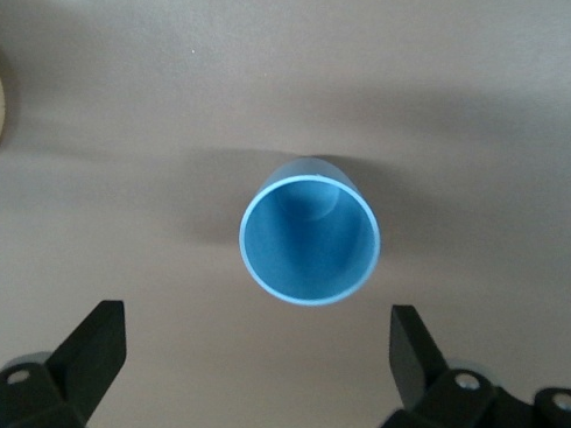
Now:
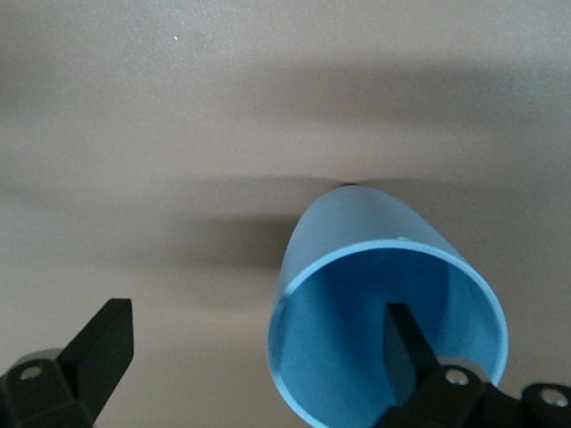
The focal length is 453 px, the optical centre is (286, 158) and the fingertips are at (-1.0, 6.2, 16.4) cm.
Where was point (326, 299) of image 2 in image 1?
[278, 216]
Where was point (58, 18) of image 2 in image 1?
[114, 34]
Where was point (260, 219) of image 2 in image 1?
[244, 178]
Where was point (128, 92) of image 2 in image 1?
[158, 87]
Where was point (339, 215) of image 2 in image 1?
[292, 169]
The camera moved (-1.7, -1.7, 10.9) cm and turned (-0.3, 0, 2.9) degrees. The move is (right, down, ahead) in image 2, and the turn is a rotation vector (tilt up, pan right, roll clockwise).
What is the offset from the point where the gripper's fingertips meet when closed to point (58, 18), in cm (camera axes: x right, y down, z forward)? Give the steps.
Same point in image 1: (114, 34)
Lens distortion: small
Without the rotation = (114, 34) rotated by (0.3, 0, -2.9) degrees = (108, 40)
Parallax in x = 108 - 58 = 50 px
Pixels from centre = 108 - 286 = -178 px
Depth = (focal length · move right - pixels from centre · move ahead) / parallax = (453 · (-1.7) - (-178) · 10.9) / 50 = (-770.1 - (-1940.2)) / 50 = 1170.1 / 50 = 23.4 cm
Right of the camera = (x - centre x) · depth / focal length = (58 - 286) · 23.4 / 453 = -11.8 cm
Down from the camera = (y - centre y) · depth / focal length = (18 - 158) · 23.4 / 453 = -7.2 cm
Offset = (right, down, depth) - fingertips = (-11.8, -7.2, 23.4) - (-1.0, 6.2, 16.4) = (-10.8, -13.4, 7.0) cm
Between the fingers? no
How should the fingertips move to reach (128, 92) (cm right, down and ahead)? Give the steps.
Same point in image 1: (158, 87)
Lens distortion: small, but the point shifts too little to triangulate reliably
Depth ≈ 23.7 cm
Right of the camera = (x - centre x) · depth / focal length = (128 - 286) · 23.7 / 453 = -8.3 cm
Down from the camera = (y - centre y) · depth / focal length = (92 - 158) · 23.7 / 453 = -3.5 cm
Offset = (right, down, depth) - fingertips = (-8.3, -3.5, 23.7) - (-1.0, 6.2, 16.4) = (-7.3, -9.7, 7.3) cm
Between the fingers? no
